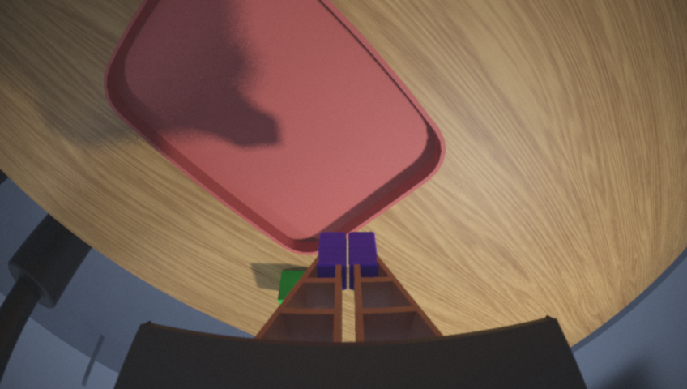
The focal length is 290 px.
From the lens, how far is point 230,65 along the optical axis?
4.73 inches

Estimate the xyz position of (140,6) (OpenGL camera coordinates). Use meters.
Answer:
(-0.091, 0.084, -0.091)

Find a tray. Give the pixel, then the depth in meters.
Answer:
(274, 112), 0.135 meters

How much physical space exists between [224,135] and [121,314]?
235.2cm

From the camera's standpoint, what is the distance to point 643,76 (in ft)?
0.389

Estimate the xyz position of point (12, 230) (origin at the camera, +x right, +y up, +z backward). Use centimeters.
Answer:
(-244.8, -26.7, -115.2)

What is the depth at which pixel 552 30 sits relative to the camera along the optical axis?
0.367ft

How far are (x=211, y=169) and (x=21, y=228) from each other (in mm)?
2402

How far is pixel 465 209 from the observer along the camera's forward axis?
0.177 meters

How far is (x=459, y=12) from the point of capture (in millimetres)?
111

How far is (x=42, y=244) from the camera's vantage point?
22.8 centimetres

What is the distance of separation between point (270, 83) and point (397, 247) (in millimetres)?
131

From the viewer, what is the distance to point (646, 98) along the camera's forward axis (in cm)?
12.8

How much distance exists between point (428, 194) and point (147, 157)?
0.559 ft

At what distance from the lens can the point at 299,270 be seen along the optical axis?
203mm

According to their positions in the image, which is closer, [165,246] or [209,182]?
[209,182]

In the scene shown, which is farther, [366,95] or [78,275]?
[78,275]

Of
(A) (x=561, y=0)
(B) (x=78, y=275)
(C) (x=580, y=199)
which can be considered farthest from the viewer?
(B) (x=78, y=275)
